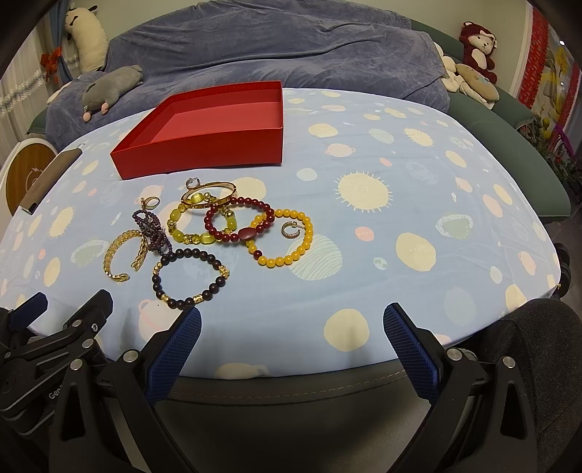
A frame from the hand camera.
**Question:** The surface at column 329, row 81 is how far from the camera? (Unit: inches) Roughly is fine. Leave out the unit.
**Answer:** 32

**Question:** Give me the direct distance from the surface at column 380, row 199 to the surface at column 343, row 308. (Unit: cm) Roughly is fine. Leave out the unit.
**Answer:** 14

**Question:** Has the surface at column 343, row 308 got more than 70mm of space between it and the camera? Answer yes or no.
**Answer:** yes

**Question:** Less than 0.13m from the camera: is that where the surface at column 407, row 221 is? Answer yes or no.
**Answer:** no

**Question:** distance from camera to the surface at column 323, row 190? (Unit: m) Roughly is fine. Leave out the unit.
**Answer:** 0.25

